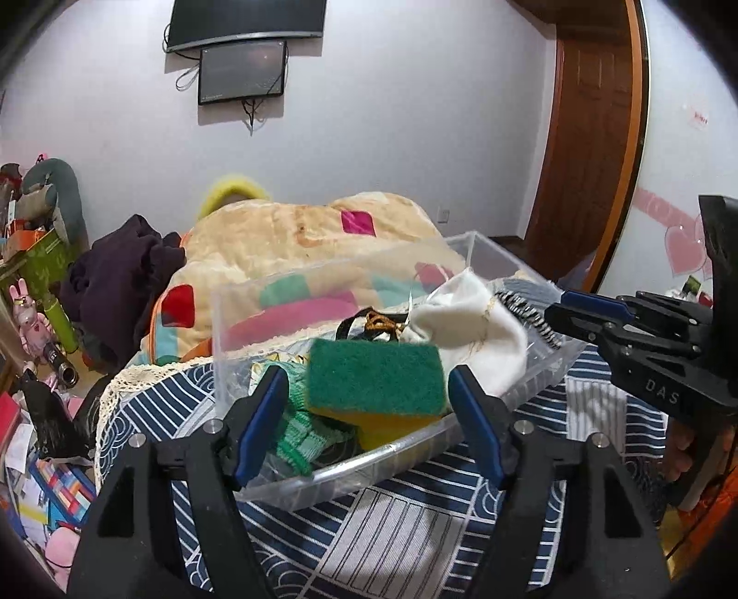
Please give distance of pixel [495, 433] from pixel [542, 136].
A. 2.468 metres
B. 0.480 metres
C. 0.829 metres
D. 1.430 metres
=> A
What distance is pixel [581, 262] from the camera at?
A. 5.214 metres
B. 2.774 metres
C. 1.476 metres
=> C
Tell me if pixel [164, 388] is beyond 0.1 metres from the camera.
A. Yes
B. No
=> A
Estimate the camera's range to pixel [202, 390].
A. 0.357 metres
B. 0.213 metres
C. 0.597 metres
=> B
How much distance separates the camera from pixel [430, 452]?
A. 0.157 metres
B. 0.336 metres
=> A
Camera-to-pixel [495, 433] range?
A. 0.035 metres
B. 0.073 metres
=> B
